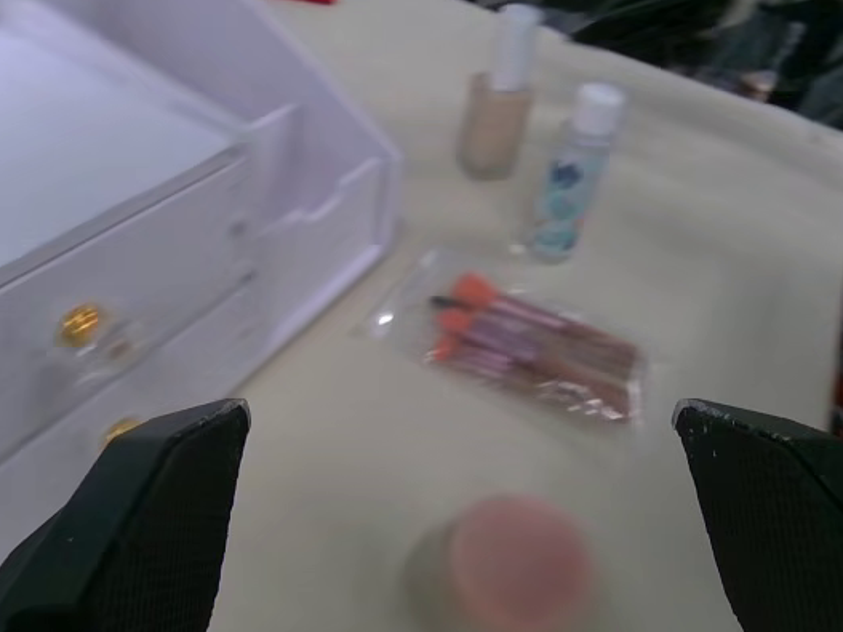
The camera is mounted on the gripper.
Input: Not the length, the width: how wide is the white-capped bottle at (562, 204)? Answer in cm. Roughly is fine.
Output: 3 cm.
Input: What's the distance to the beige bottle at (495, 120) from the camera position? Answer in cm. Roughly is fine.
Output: 42 cm.
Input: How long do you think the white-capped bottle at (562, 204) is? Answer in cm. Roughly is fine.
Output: 10 cm.
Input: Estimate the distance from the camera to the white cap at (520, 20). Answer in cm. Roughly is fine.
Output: 38 cm.
